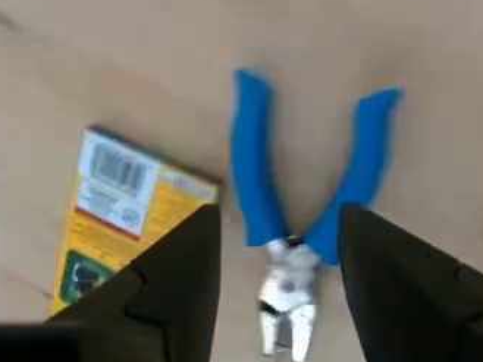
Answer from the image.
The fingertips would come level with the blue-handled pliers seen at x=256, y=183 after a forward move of 0.089 m.
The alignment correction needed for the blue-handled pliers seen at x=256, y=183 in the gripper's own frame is 0.004 m to the left and 0.032 m down.
